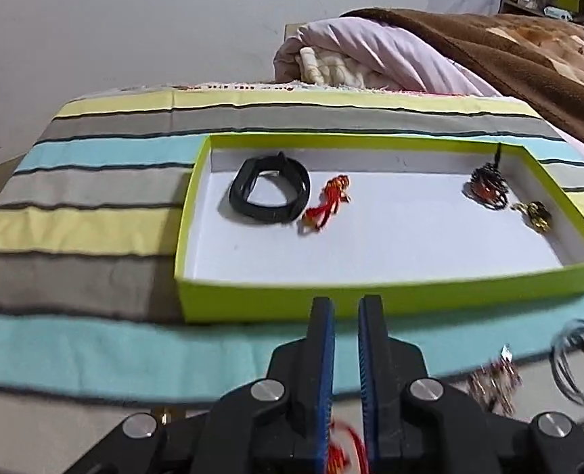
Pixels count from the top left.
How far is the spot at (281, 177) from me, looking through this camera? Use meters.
0.323 meters
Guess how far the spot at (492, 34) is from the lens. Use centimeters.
67.3 centimeters
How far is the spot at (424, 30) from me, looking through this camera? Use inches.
25.3 inches
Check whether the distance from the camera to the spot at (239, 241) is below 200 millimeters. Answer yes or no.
no
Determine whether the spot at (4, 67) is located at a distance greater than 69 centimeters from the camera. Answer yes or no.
yes
